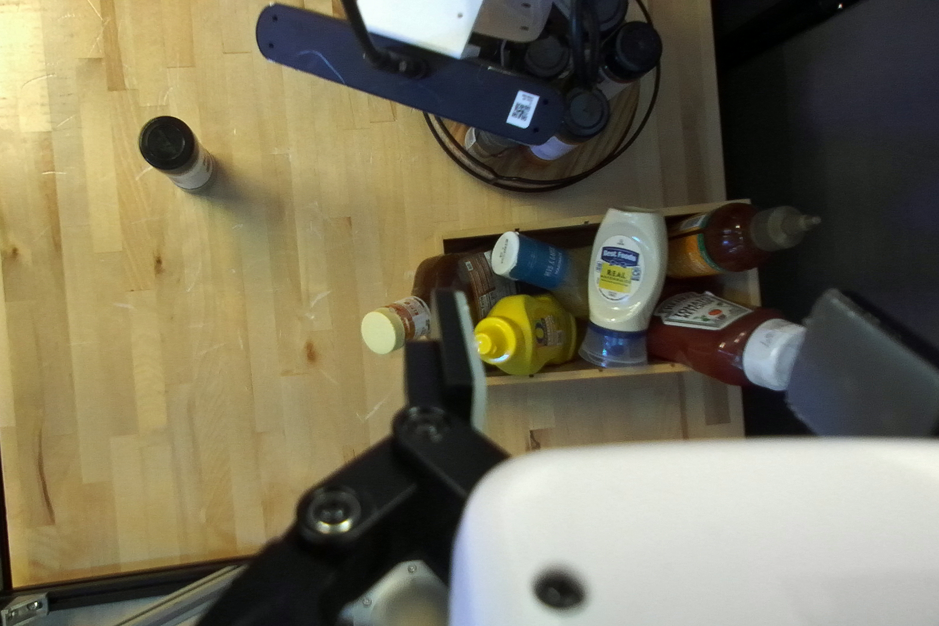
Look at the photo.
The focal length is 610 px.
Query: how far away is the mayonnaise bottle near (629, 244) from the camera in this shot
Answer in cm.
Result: ~50.8 cm
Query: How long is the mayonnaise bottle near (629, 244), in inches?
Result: ~5.4 in
